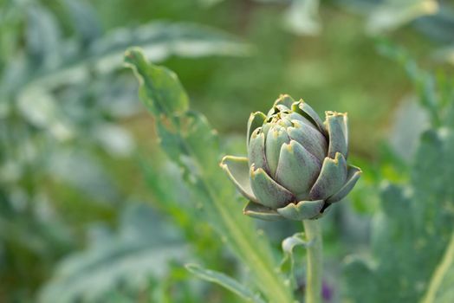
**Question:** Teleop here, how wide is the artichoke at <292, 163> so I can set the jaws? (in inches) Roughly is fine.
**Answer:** 4

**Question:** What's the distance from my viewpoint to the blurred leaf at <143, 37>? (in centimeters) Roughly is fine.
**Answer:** 144

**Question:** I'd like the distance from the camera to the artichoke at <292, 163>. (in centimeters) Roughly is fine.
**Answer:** 81

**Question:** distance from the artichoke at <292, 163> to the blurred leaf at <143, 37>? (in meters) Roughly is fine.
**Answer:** 0.66

